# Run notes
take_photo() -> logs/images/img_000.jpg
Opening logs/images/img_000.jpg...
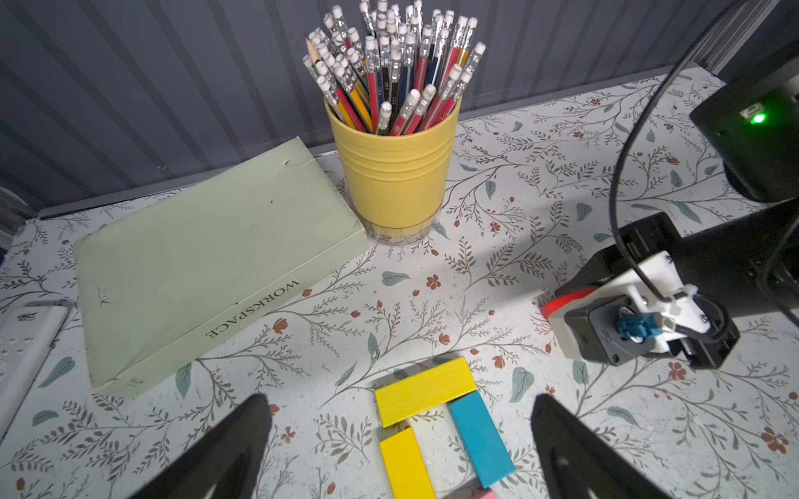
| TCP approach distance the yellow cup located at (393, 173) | 17.4 cm |
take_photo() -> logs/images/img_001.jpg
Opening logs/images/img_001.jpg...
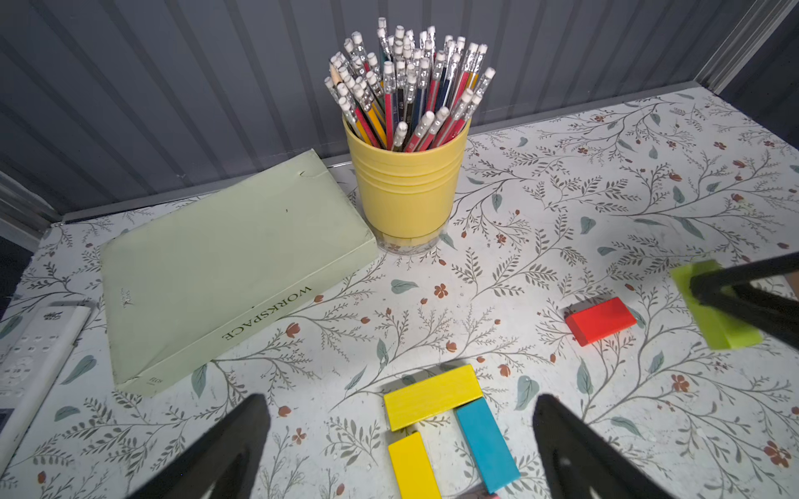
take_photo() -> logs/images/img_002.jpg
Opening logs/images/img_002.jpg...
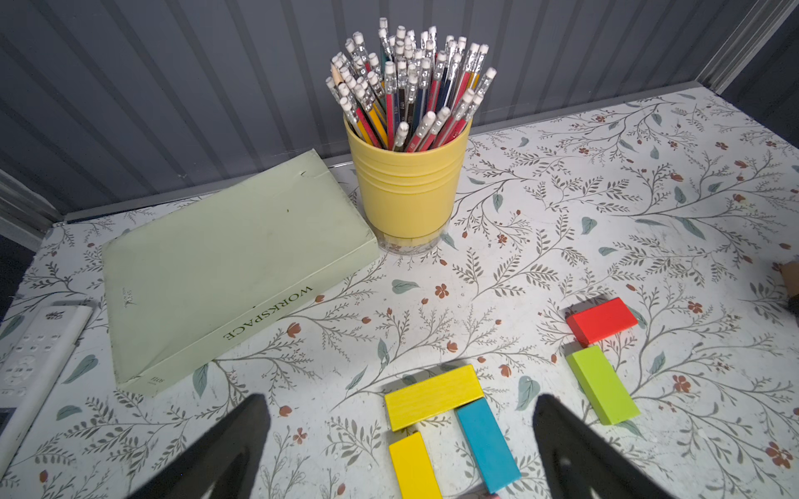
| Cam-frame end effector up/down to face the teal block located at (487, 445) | Down |
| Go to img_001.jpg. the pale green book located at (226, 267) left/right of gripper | Left |
